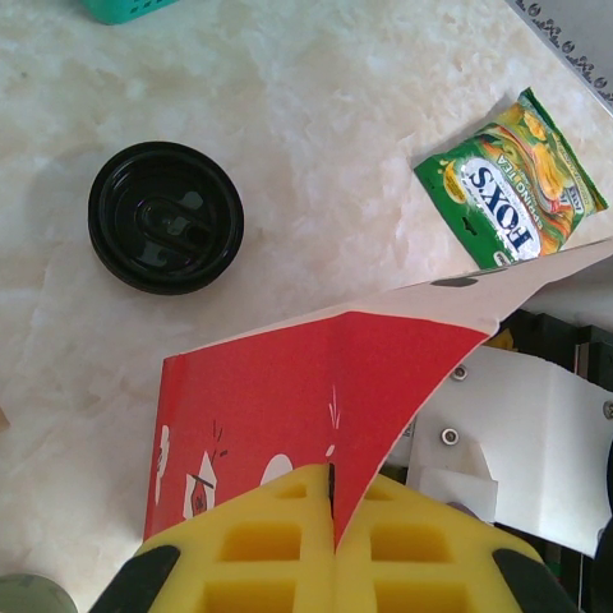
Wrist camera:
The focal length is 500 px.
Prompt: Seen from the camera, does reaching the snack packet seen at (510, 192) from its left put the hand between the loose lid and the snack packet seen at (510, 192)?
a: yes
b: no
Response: a

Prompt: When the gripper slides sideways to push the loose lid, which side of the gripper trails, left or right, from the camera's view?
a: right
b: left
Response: a

